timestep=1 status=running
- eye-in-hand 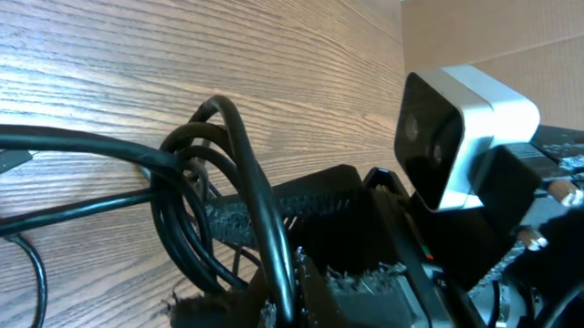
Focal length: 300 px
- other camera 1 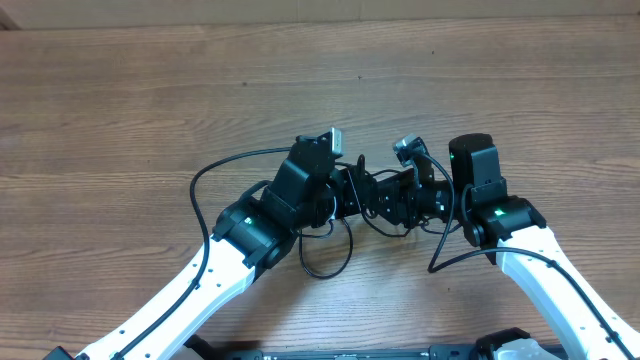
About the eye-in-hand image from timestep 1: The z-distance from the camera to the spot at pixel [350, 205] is 146 mm.
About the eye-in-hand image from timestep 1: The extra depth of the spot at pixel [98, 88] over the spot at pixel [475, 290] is 128 mm.
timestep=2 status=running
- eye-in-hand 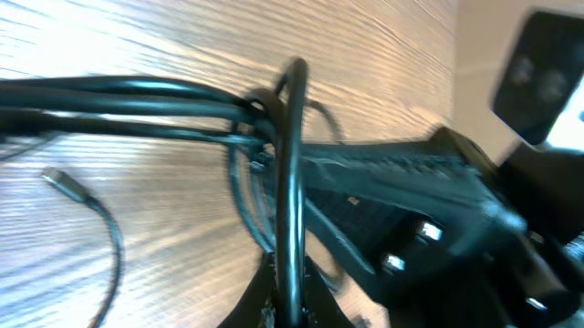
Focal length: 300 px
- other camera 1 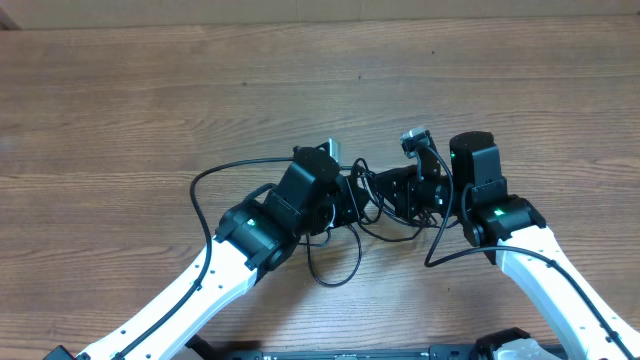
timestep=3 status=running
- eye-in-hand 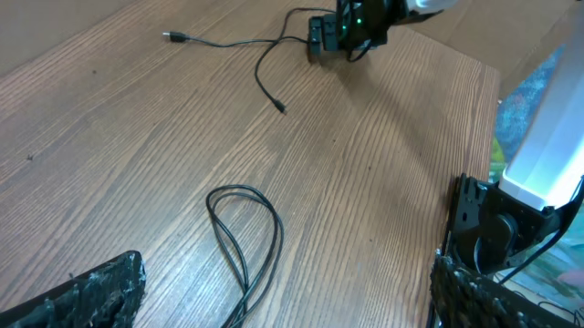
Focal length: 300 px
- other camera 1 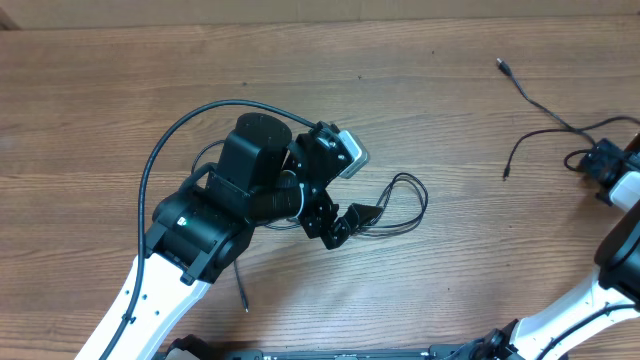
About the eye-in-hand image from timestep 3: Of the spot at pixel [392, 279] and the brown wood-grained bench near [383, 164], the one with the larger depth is the brown wood-grained bench near [383, 164].
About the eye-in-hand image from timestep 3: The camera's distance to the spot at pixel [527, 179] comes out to 320 mm.
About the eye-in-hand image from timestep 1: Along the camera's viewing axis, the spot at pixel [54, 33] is 222 mm out.
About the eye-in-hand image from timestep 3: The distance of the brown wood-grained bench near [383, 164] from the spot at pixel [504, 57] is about 502 mm.
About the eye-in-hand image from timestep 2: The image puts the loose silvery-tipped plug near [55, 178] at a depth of 201 mm.
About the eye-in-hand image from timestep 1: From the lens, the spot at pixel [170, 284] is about 285 mm away.
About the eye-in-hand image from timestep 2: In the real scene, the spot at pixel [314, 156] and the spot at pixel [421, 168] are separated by 42 mm, point to point.
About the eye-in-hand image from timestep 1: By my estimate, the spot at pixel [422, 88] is 106 mm from the camera.
